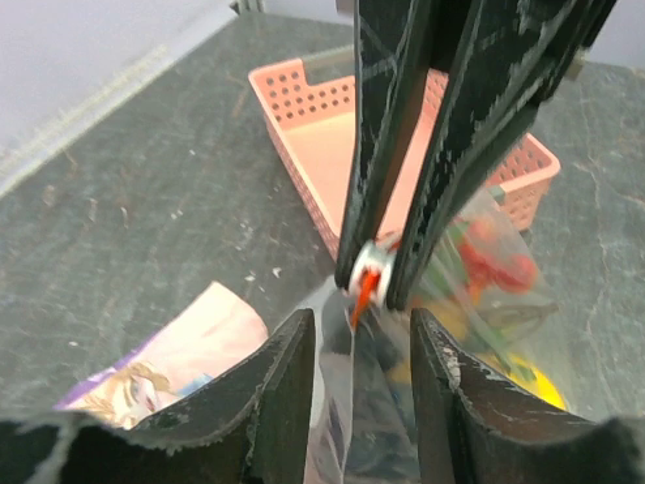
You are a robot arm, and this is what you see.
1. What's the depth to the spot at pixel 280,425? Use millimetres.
I'd say 87 millimetres.
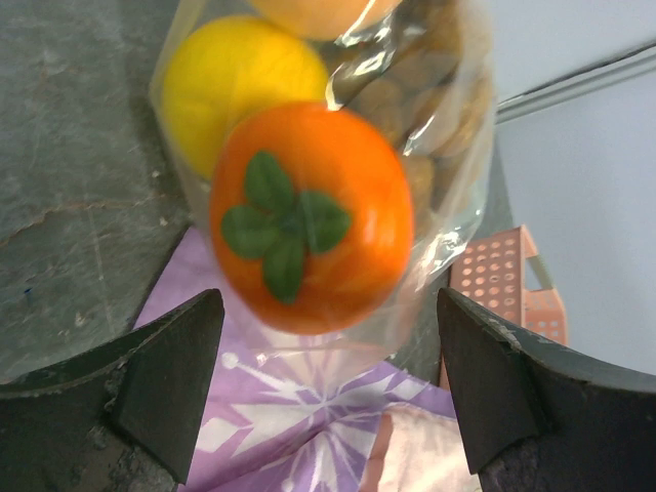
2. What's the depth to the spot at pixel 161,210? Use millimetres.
I'd say 194 millimetres.
